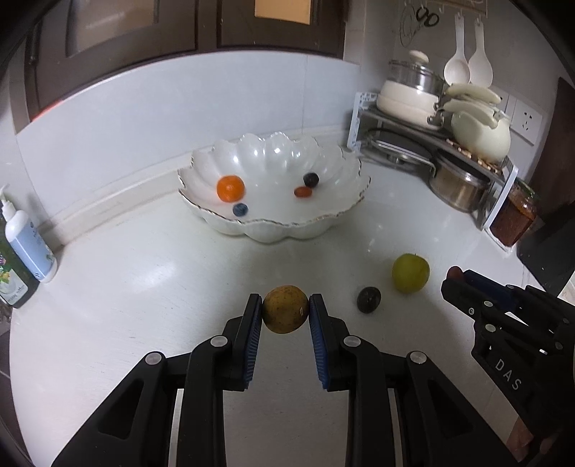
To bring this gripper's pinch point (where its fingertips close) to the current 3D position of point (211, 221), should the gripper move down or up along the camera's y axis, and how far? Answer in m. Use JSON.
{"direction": "up", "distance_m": 0.062}

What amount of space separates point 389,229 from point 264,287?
0.717ft

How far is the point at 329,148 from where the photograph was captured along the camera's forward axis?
383 millimetres

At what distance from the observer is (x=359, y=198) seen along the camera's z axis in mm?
261

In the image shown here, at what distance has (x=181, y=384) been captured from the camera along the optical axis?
2.42 inches

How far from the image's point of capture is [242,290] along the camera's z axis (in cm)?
24.3

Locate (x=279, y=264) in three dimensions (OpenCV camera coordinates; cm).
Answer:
(-0.8, 2.5, 27.2)

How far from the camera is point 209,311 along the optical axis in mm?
222

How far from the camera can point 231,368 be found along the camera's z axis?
6.6cm

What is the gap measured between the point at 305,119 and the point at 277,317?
491 millimetres

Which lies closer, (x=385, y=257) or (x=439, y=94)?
(x=385, y=257)

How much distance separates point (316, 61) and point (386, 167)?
1.025ft

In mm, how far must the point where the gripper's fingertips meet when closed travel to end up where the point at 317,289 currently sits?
124

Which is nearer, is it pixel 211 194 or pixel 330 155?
pixel 211 194

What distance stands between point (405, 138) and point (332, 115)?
236 millimetres

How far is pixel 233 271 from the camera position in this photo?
10.29 inches

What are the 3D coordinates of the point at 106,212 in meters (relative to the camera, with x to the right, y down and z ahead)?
(-0.335, -0.059, 0.310)

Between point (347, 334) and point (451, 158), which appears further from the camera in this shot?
point (451, 158)

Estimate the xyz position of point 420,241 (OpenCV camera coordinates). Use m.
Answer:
(0.219, -0.005, 0.312)

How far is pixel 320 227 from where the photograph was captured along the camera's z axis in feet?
0.83

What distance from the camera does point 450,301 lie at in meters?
0.12

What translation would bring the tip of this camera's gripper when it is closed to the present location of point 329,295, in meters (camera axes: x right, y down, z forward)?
(0.050, 0.024, 0.112)

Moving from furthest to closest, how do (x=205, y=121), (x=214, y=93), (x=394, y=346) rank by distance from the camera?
(x=205, y=121) → (x=214, y=93) → (x=394, y=346)

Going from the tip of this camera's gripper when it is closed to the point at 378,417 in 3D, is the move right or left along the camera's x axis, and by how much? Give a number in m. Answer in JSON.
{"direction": "right", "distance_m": 0.024}

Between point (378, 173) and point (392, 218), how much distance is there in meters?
0.17

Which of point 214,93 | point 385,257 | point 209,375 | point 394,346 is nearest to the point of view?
point 209,375

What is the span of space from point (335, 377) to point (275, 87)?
0.48 metres
